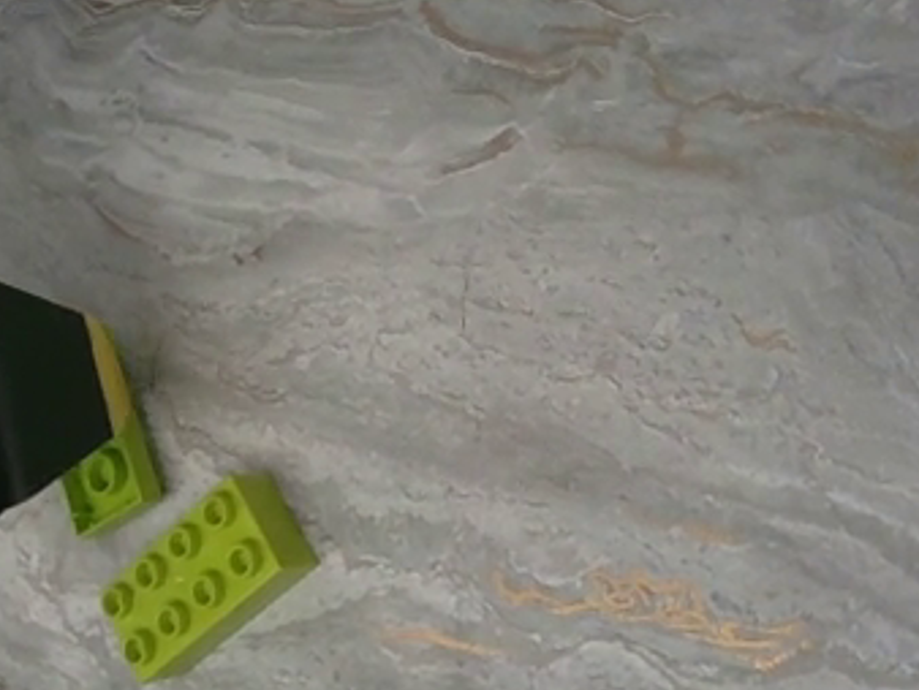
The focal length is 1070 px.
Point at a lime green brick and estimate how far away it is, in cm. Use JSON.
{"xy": [235, 550], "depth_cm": 29.4}
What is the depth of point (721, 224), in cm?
25.0
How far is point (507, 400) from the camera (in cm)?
27.6
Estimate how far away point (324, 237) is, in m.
0.312
